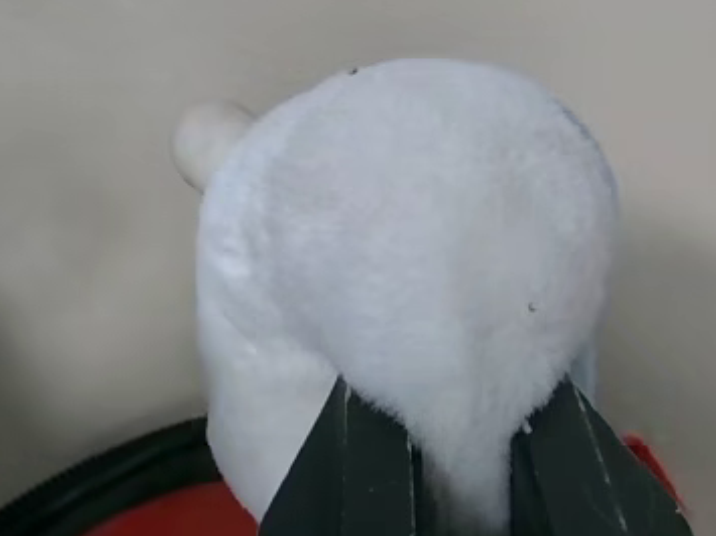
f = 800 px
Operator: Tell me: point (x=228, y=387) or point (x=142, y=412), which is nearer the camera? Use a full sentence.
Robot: Depth-wise, of point (x=228, y=387) and point (x=142, y=412), the nearer is point (x=228, y=387).
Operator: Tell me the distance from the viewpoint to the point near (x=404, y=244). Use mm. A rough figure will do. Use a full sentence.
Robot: The estimated depth of the point near (x=404, y=244) from the camera is 75 mm.
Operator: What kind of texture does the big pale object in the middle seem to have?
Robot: Soft and fuzzy, like plush
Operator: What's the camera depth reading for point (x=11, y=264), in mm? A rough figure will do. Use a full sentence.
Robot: The camera sees point (x=11, y=264) at a depth of 196 mm.
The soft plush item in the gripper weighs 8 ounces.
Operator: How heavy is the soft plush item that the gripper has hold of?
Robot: It weighs 8 ounces.
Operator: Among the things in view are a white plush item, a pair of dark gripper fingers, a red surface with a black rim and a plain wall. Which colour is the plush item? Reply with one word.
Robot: White
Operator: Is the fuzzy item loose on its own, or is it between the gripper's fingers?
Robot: Between the gripper's fingers
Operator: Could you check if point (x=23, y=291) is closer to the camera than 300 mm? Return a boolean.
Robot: True
